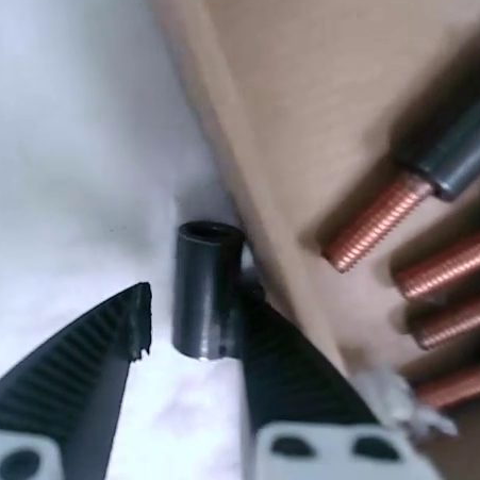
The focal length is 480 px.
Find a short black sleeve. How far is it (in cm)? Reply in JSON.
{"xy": [207, 288], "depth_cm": 11.3}
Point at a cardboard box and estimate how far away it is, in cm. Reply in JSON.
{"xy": [254, 108], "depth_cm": 11.2}
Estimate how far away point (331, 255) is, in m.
0.12
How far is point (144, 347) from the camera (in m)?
0.12
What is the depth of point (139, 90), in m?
0.11
